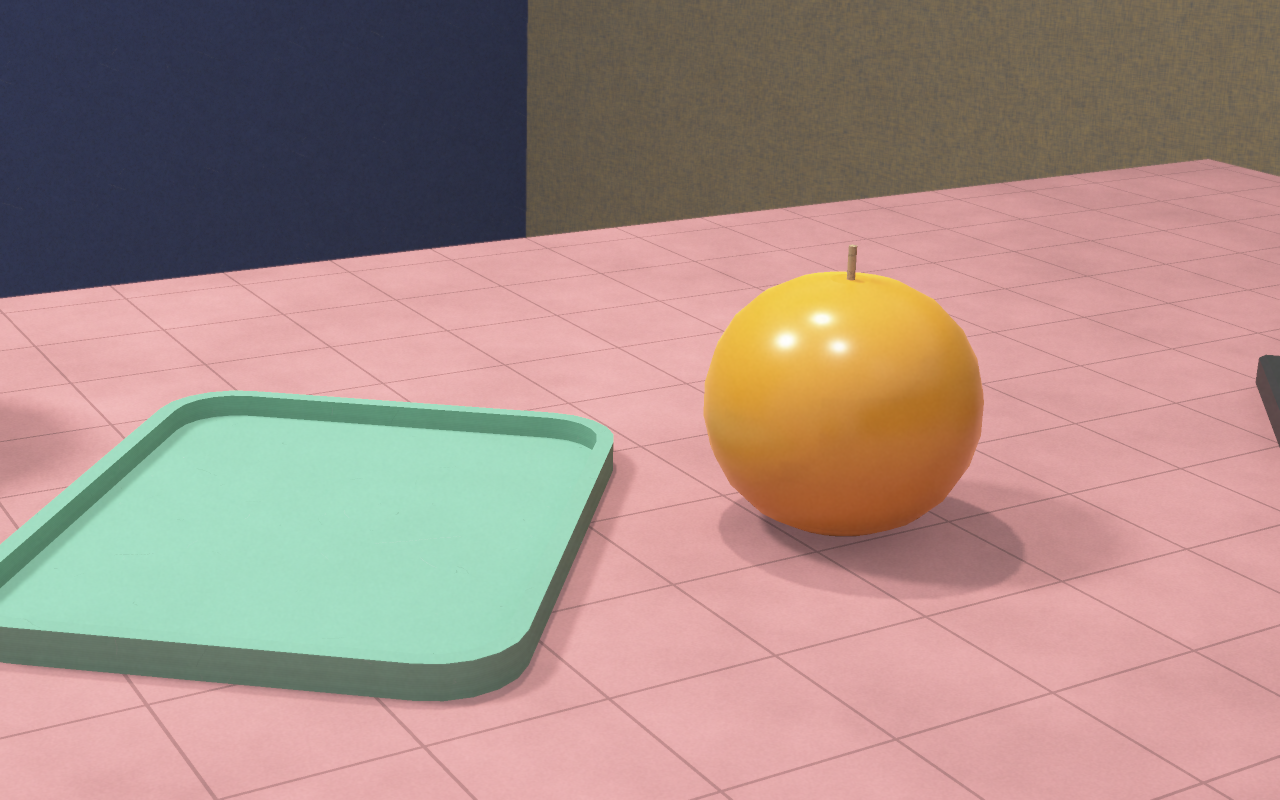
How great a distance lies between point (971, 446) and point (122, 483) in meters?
0.261

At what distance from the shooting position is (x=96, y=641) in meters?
0.473

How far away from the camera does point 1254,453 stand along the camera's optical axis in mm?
652

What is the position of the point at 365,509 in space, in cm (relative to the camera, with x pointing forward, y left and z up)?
(57.4, 8.3, -3.3)

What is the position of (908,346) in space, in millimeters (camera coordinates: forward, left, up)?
(535, -76, 15)

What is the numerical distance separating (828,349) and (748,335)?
0.027 meters

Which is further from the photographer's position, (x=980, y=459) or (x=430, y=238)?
(x=430, y=238)

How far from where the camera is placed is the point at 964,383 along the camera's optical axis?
0.544 m

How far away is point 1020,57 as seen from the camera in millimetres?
3139

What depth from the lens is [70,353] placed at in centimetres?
72.2

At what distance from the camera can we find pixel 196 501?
1.891 ft

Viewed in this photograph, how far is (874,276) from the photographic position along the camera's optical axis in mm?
566

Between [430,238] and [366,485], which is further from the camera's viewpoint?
[430,238]

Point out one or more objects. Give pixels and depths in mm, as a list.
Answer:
- tray (310, 546): 546 mm

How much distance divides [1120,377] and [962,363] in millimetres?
205

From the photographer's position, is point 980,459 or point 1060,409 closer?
point 980,459

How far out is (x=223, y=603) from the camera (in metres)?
0.508

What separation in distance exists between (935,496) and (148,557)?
22.7cm
